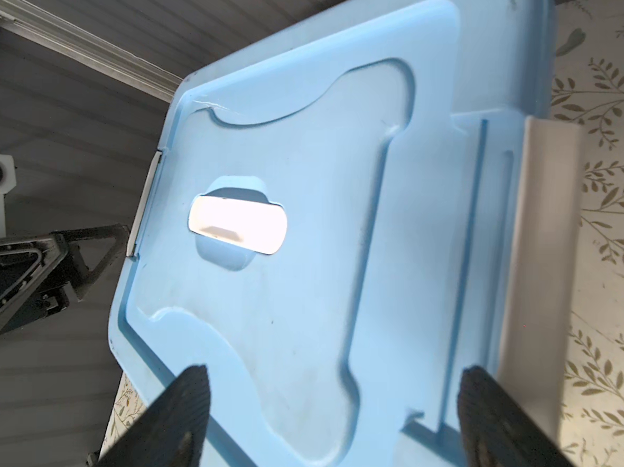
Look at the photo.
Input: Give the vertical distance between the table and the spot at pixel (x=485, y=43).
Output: 18.1 cm
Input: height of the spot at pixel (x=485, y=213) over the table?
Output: 17.8 cm
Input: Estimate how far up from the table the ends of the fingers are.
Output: 21.3 cm
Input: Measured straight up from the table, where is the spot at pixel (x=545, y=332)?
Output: 17.0 cm
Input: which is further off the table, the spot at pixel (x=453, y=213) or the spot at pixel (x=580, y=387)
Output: The spot at pixel (x=453, y=213)
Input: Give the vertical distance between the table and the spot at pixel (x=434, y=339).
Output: 17.8 cm
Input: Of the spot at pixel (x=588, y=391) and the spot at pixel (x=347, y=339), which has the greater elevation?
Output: The spot at pixel (x=347, y=339)
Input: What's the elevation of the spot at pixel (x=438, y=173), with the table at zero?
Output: 17.8 cm
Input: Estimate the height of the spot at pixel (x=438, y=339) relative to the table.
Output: 17.8 cm
